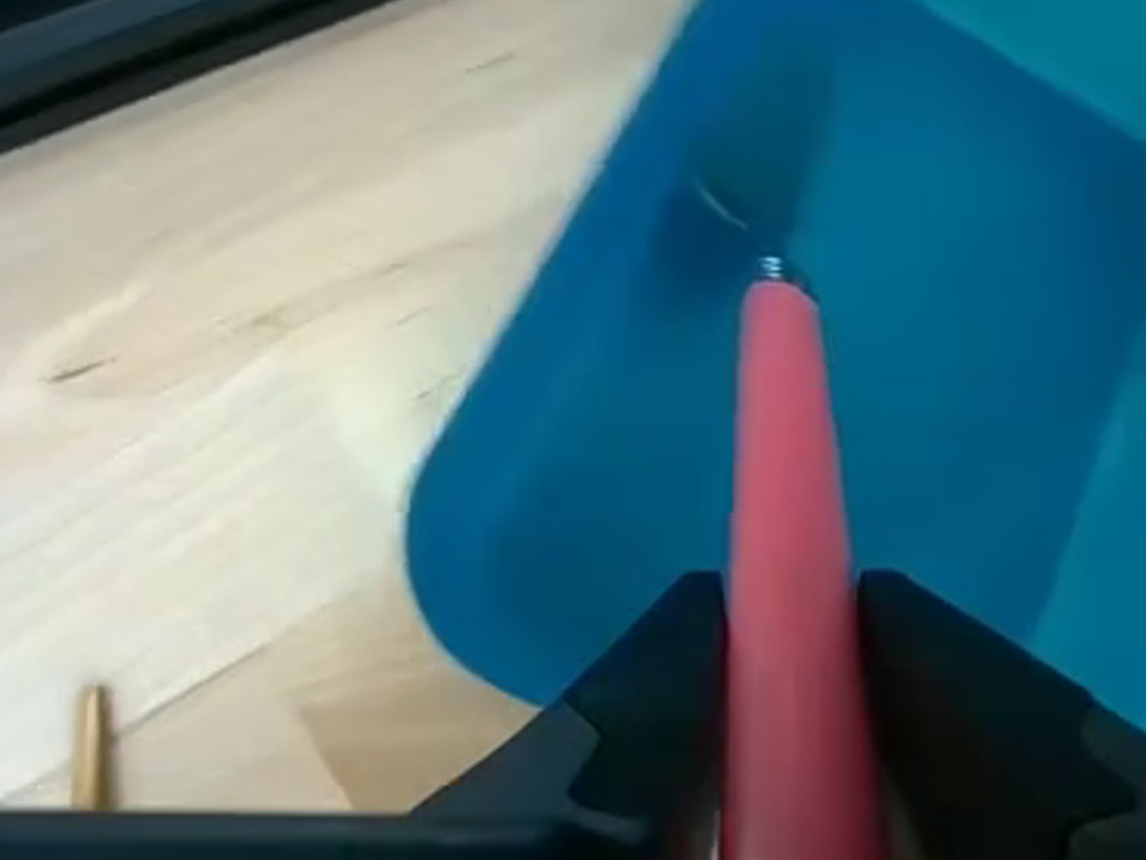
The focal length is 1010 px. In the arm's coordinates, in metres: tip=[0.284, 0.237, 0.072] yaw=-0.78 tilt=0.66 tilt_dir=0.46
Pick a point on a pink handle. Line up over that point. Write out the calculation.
Pink handle: at (802, 858)
Spot straight below the gripper: (785, 610)
Error right in the picture ≈ -0.008 m
Error up in the picture ≈ -0.022 m
Picture right, in the arm's axes = (cos(yaw), sin(yaw)) = (cos(-0.78), sin(-0.78)) = (0.711, -0.703)
Picture up, in the arm's axes = (-sin(yaw), cos(yaw)) = (0.703, 0.711)
Move = error right × picture right + error up × picture up = -0.008 × (0.711, -0.703) + (-0.022) × (0.703, 0.711) = (-0.021, -0.010) m
Target = tip + move = (0.284, 0.237) + (-0.021, -0.010) = (0.263, 0.227) m
Distance to move = √((-0.021)² + (-0.010)²) = 0.023 m
Already lined up (within 0.02 m)? 0.023 ≥ 0.02, so no
